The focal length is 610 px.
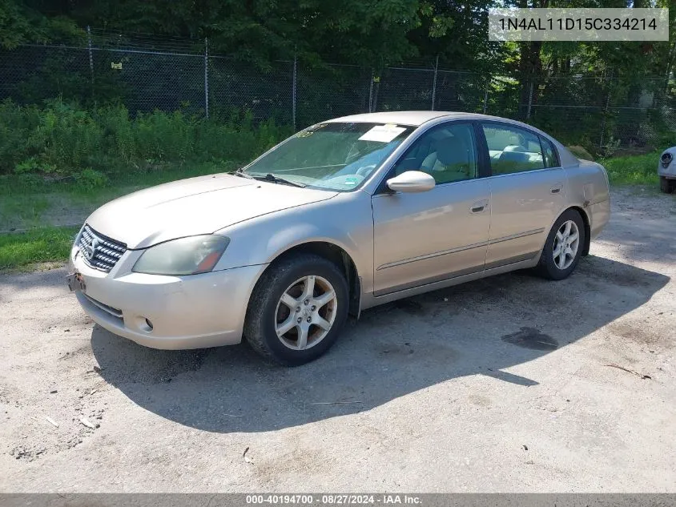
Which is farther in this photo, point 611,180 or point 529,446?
point 611,180

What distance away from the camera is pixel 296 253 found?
13.0ft

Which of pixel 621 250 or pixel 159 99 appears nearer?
pixel 621 250

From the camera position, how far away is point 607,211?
6307 mm

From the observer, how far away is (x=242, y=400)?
355 centimetres

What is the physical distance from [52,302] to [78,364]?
4.28ft

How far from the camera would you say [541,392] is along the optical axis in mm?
3704

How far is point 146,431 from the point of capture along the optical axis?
321cm

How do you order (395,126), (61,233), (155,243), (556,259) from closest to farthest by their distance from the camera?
(155,243) < (395,126) < (556,259) < (61,233)

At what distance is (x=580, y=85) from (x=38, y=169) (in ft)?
50.7

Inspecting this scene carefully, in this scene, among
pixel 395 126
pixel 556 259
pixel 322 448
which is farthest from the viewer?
pixel 556 259

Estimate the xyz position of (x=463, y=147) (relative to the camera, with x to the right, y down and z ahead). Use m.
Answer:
(1.03, -0.87, 5.00)

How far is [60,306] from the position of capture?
490 cm

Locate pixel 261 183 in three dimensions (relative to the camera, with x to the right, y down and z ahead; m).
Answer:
(-0.58, -0.53, 4.61)

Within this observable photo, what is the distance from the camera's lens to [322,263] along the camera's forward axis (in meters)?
3.97

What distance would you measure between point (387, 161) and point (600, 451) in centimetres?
238

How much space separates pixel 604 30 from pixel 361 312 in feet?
56.2

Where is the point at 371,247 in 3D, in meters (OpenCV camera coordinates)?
(0.23, -0.04, 4.24)

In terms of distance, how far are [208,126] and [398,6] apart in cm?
516

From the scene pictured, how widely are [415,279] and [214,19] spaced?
1111 centimetres

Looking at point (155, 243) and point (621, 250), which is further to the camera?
point (621, 250)

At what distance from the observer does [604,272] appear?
245 inches

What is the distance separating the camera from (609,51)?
18271 mm
